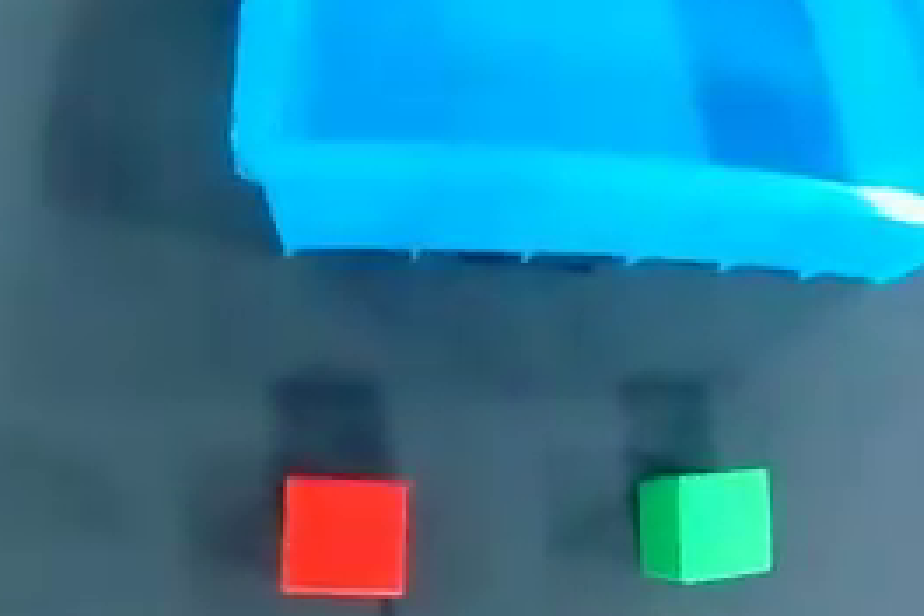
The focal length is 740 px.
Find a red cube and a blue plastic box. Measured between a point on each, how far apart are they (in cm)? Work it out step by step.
Red cube: at (344, 547), depth ≈ 17.9 cm
Blue plastic box: at (579, 15), depth ≈ 23.2 cm
Offset in the image plane ≈ 19.1 cm
Depth offset = 23.2 - 17.9 = 5.3 cm
Total distance = √(offset in the image plane² + depth offset²) = √(19.1² + 5.3²) = 19.8 cm
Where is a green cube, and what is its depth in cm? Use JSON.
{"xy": [701, 523], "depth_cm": 18.1}
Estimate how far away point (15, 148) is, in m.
0.225
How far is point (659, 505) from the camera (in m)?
0.196
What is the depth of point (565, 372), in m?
0.215
